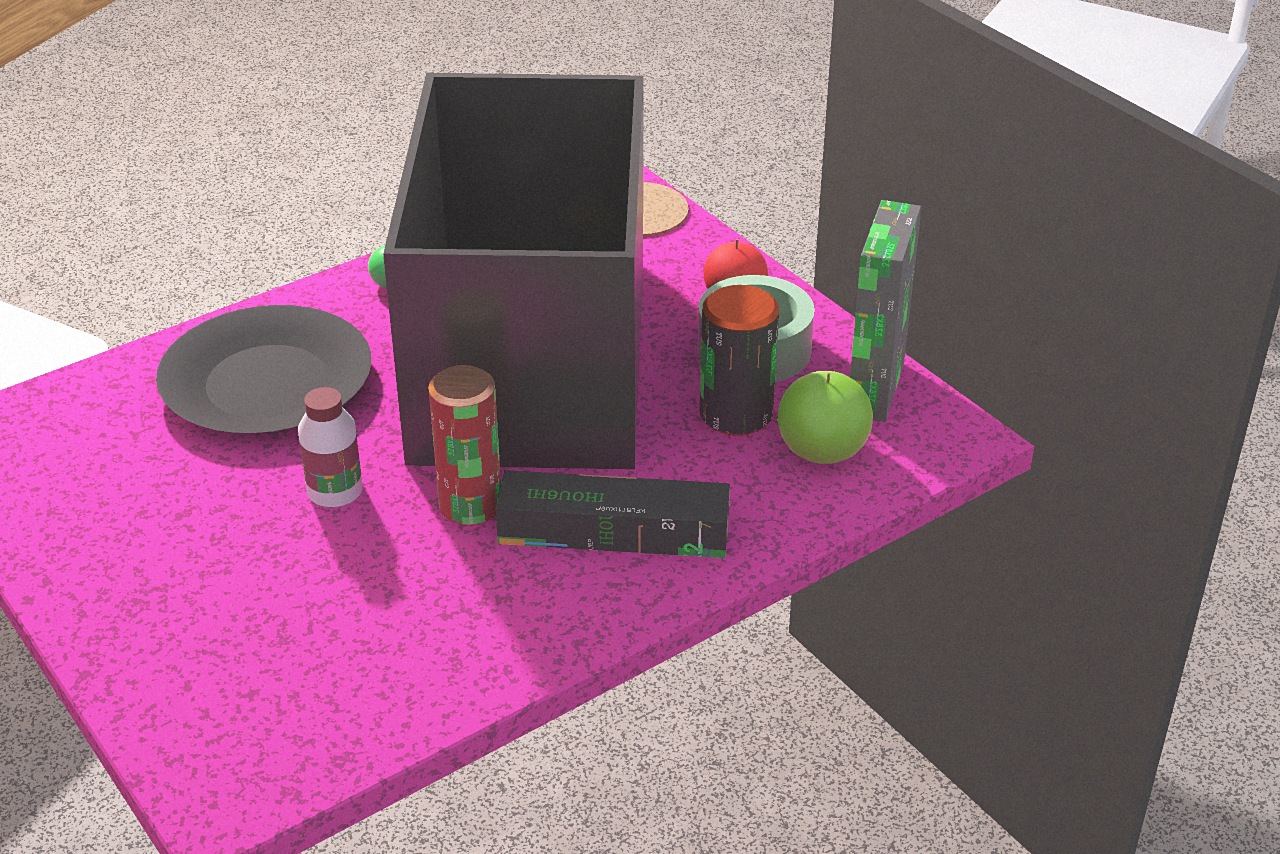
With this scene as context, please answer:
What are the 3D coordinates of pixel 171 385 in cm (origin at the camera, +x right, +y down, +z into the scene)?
(-42.2, -3.7, 168.1)

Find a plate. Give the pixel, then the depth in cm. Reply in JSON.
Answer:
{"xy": [261, 367], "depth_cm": 172.3}

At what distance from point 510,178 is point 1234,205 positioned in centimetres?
67.8

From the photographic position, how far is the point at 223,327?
1.75 m

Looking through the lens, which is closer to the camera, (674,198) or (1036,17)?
(674,198)

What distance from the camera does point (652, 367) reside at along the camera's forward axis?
1731 millimetres

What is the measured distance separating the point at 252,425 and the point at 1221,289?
919 mm

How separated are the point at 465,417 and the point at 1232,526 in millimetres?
1796

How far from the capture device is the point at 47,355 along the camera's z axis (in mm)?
2495

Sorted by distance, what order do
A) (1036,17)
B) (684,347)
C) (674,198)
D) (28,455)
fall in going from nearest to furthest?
(28,455) < (684,347) < (674,198) < (1036,17)

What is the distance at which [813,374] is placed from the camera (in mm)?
1604

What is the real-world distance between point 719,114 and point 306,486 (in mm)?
2490

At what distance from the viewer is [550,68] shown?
408.4 centimetres

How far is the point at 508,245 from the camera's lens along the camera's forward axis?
1823 millimetres

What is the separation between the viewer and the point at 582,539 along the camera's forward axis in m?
1.53

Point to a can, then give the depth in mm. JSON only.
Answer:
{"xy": [465, 443], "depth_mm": 1499}

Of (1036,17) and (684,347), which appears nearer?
(684,347)

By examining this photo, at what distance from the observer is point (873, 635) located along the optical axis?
2544 mm

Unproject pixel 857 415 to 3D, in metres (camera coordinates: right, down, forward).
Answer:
(0.184, -0.010, 1.580)
